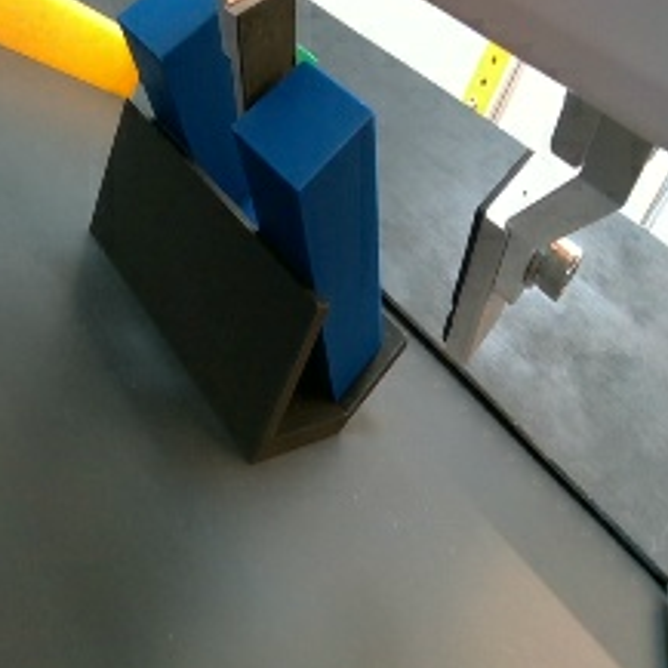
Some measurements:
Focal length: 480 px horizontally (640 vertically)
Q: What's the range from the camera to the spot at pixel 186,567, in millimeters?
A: About 121 mm.
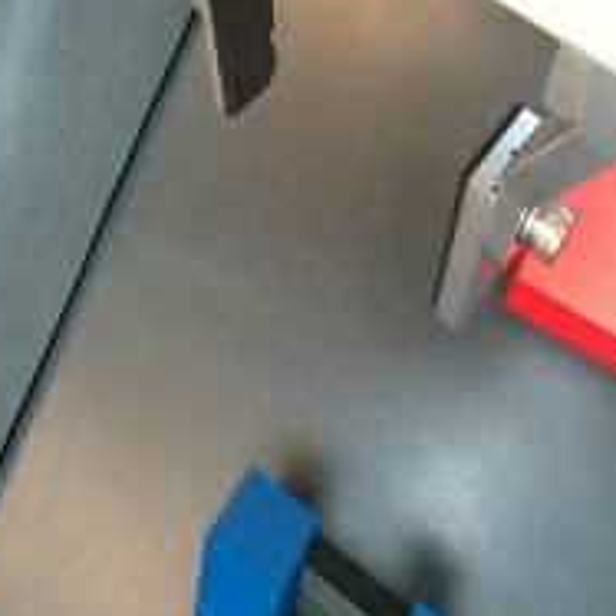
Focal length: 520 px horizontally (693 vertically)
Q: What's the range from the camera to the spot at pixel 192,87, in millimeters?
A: About 308 mm.
